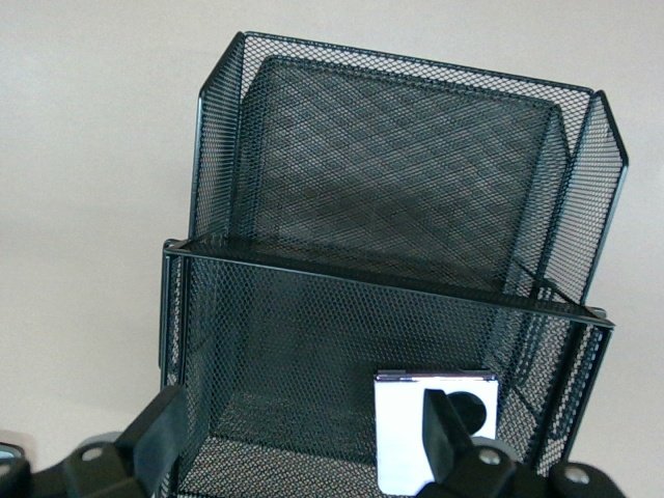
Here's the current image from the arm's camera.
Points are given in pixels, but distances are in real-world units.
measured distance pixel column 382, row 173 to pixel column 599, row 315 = 196 mm
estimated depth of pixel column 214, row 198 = 270 mm
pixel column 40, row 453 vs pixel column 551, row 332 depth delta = 174 mm
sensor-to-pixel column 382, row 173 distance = 351 mm
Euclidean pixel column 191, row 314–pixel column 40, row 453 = 353 mm
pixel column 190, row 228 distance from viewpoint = 243 mm
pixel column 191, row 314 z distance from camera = 256 mm
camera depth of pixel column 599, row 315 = 224 mm
